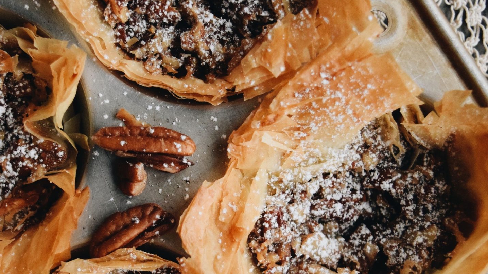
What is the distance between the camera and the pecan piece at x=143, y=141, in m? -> 0.22
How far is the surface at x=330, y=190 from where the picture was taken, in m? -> 0.24
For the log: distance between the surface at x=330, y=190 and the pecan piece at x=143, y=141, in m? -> 0.06
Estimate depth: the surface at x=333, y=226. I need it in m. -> 0.24
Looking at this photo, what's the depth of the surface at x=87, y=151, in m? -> 0.23
